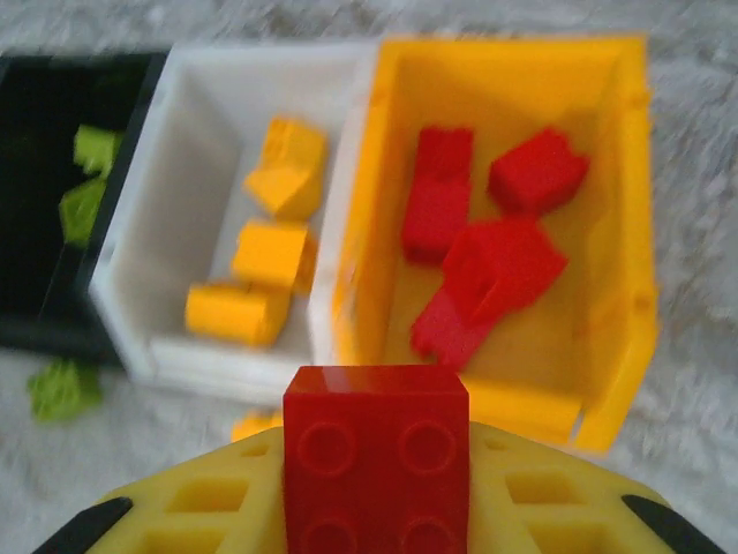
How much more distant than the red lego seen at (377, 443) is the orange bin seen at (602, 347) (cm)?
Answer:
11.5 cm.
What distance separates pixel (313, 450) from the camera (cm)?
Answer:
Its depth is about 7.3 cm.
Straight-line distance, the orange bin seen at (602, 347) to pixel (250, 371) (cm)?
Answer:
16.2 cm
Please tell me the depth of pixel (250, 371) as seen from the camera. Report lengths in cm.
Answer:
About 22.5 cm.
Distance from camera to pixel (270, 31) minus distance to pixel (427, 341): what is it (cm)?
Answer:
12.8 cm behind.
